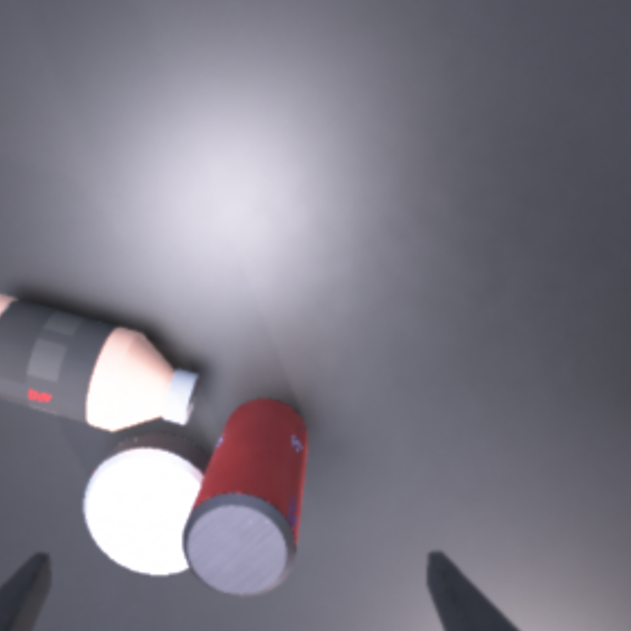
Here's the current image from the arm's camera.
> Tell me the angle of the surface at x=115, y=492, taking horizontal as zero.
0 deg.
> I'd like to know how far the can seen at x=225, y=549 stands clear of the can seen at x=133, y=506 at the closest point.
1.0cm.
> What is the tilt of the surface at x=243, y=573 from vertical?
90 deg.
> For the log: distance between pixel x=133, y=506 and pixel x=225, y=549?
12.8cm.
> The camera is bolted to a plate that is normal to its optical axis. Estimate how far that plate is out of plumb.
77 deg.
